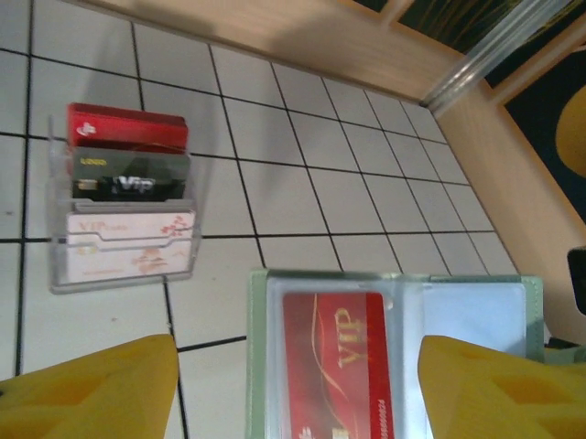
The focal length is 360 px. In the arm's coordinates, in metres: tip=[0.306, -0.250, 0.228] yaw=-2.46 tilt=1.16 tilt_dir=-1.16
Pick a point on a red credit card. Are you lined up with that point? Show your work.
Red credit card: at (339, 381)
Where the gripper would land if lowered vertically: (128, 430)
Error right in the image: about 0.061 m
Error up in the image: about 0.011 m
Image right, in the arm's axes = (cos(yaw), sin(yaw)) = (cos(-2.46), sin(-2.46)) = (-0.777, -0.630)
Image up, in the arm's axes = (-sin(yaw), cos(yaw)) = (0.630, -0.777)
Move = error right * image right + error up * image up = 0.061 * (-0.777, -0.630) + 0.011 * (0.630, -0.777) = (-0.040, -0.047) m
Target = tip + move = (0.306, -0.250) + (-0.040, -0.047) = (0.266, -0.297) m
Distance to move = sqrt((-0.040)^2 + (-0.047)^2) = 0.062 m
Lined up (within 0.02 m)? 0.062 >= 0.02, so no
